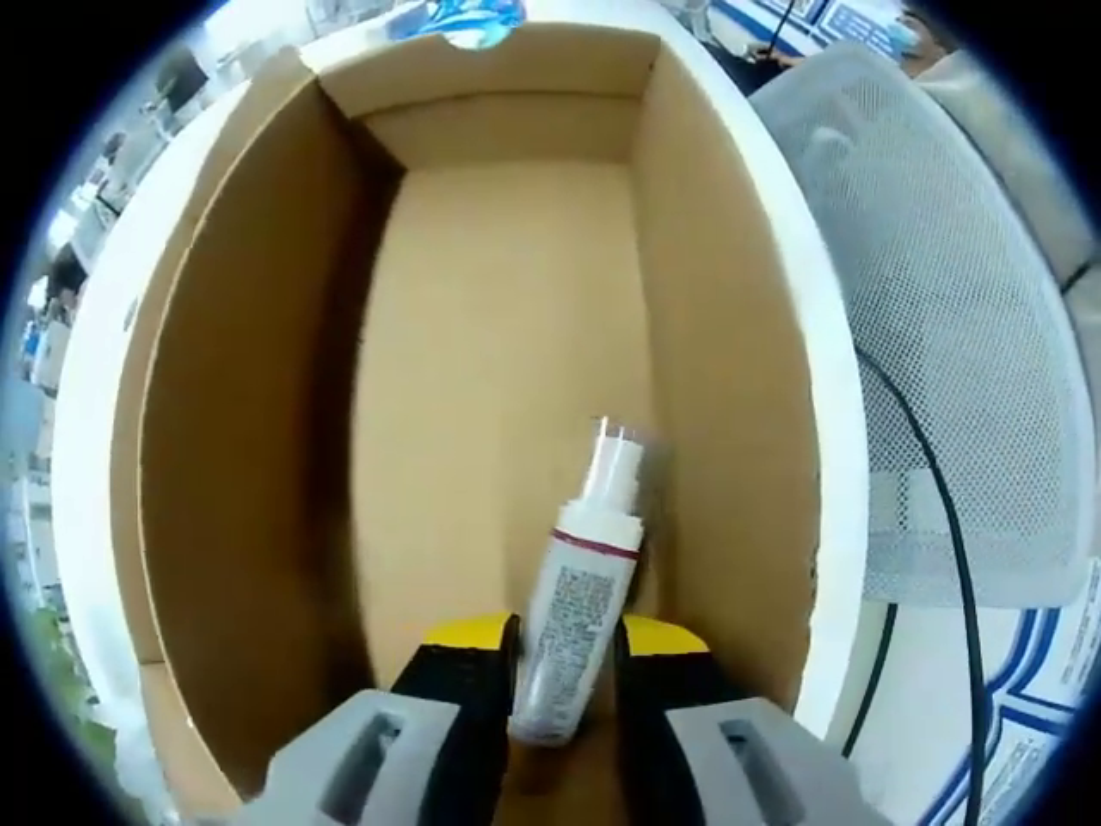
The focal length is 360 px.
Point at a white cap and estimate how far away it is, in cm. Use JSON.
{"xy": [609, 489], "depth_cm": 10.5}
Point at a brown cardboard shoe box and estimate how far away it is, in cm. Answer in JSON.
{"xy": [441, 257], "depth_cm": 14.1}
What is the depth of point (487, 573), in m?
0.130
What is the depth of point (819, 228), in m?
0.167
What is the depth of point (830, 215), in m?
0.172
